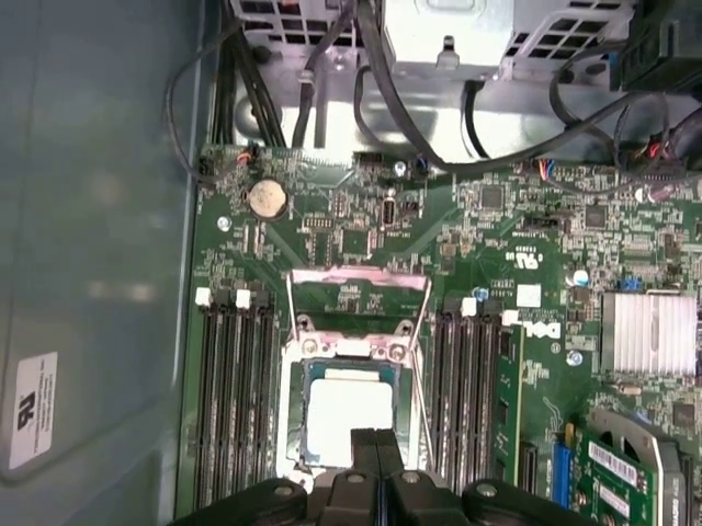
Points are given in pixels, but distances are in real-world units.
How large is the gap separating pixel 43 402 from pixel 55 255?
4.4 centimetres

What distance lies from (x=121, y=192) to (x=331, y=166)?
0.365 ft

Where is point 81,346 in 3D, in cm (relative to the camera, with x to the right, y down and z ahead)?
(-9.0, 2.7, 14.6)

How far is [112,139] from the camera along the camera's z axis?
156 mm

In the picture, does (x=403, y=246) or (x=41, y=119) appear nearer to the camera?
(x=41, y=119)

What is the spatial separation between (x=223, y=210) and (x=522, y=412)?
0.645 feet

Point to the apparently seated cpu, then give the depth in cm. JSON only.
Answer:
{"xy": [341, 407], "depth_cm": 22.6}

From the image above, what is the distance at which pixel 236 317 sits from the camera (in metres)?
0.23

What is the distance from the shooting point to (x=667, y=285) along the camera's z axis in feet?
0.78

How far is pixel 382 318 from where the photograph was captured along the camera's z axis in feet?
0.78

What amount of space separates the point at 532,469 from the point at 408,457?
6.4 centimetres

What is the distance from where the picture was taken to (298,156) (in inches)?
9.47

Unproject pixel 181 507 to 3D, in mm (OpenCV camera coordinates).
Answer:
(-89, 128, 230)

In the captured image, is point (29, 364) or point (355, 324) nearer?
point (29, 364)

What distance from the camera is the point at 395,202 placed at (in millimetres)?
239

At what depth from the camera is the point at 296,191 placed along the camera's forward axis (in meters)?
0.24

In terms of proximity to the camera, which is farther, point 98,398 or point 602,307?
point 602,307

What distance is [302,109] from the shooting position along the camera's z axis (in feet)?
0.84
